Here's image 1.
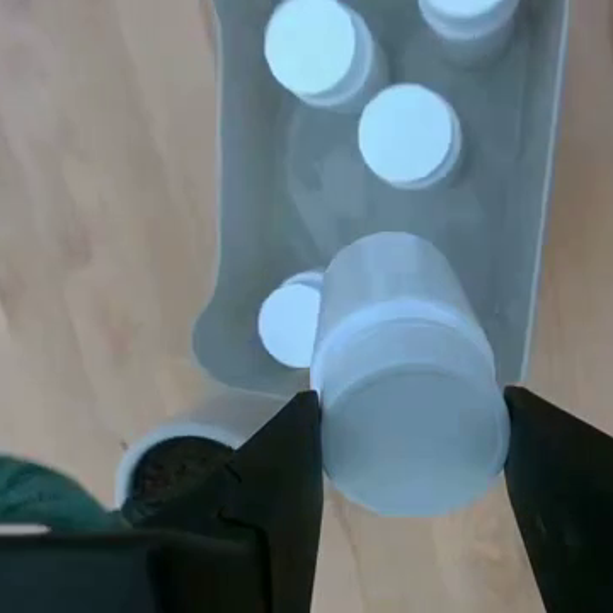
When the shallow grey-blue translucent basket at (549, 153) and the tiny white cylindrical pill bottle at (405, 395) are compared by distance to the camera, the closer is the tiny white cylindrical pill bottle.
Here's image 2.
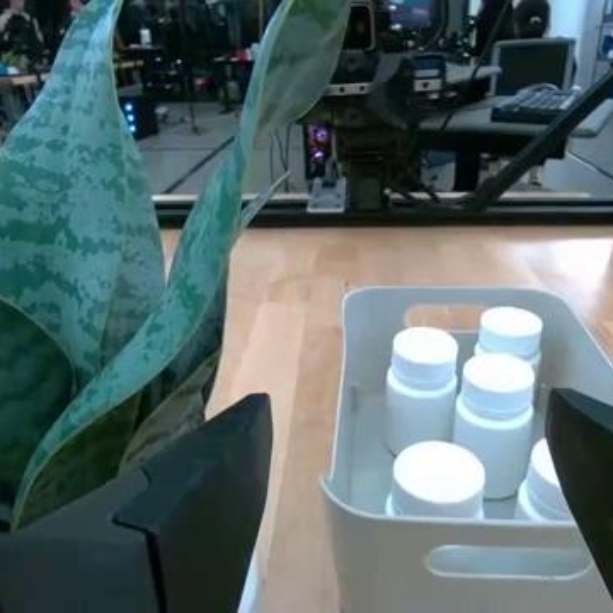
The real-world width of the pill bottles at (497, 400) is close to 3.9cm.
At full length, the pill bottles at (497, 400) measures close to 7.5cm.
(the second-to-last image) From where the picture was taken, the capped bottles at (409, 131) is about 21.0cm away.
